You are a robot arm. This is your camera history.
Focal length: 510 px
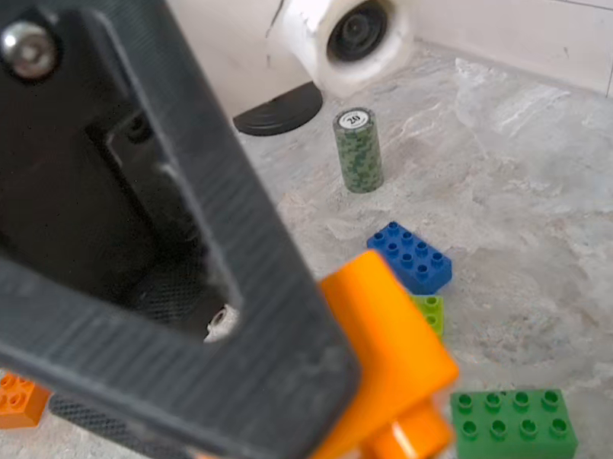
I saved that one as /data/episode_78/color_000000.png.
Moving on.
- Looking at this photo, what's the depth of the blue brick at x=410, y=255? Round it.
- I'd estimate 40 cm.
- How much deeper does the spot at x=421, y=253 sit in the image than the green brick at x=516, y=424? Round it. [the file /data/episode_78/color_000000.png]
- The spot at x=421, y=253 is 10 cm farther back.
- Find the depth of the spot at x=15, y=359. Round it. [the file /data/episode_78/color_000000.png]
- That's 6 cm.
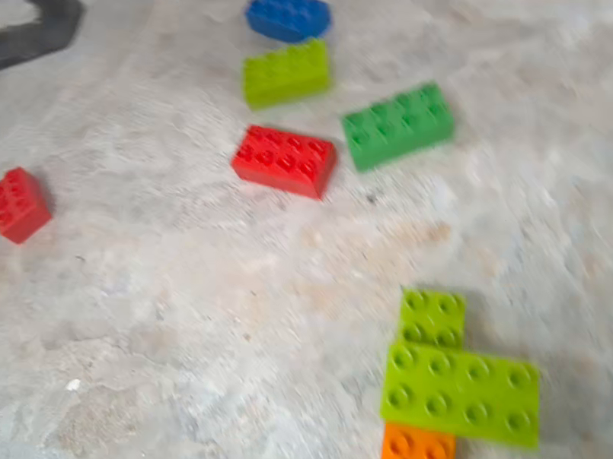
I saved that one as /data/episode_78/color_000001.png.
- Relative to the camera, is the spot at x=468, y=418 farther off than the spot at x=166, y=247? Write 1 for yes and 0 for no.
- 0
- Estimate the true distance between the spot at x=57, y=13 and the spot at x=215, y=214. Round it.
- roughly 19 cm
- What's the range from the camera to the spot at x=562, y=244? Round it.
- 28 cm or so.
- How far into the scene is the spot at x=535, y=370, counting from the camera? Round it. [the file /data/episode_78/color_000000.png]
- 35 cm or so.
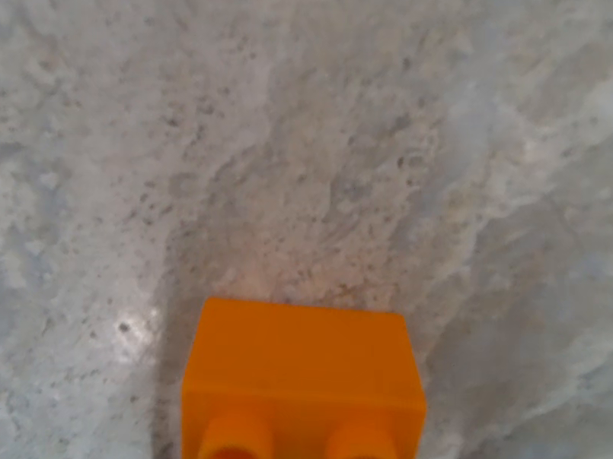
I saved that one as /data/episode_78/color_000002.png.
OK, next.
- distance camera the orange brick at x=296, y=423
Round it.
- The depth is 7 cm.
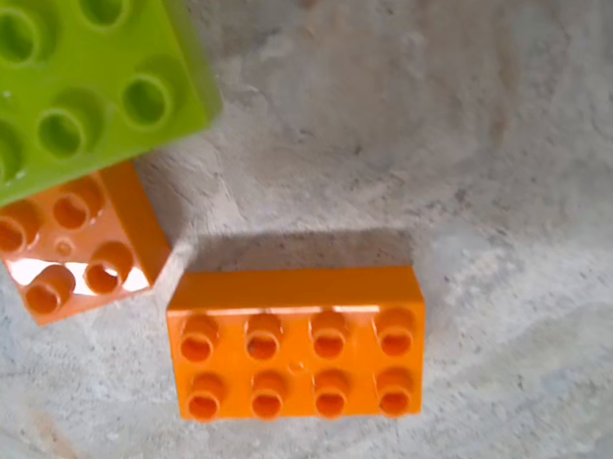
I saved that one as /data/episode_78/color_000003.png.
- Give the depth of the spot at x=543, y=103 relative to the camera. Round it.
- Estimated at 13 cm.
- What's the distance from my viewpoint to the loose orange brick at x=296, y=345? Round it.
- Maybe 13 cm.
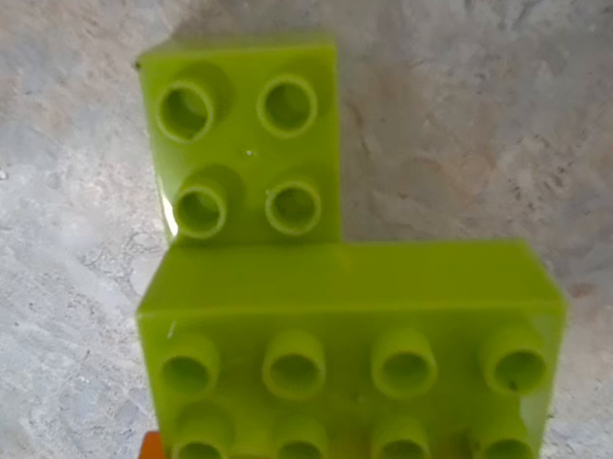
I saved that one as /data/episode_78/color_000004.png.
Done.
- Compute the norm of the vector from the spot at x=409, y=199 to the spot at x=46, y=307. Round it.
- I get 9 cm.
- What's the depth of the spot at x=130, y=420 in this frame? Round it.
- It's 14 cm away.
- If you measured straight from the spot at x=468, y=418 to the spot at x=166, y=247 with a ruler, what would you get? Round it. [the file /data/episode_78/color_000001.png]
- That's roughly 22 cm.
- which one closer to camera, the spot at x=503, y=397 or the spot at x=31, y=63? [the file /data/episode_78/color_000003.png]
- I'd say the spot at x=31, y=63.
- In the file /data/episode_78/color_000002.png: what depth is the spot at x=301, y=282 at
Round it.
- About 8 cm from the camera.
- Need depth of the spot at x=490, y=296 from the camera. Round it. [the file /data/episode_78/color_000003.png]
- 15 cm from the camera.
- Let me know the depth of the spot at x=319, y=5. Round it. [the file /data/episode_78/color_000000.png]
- That's 11 cm.
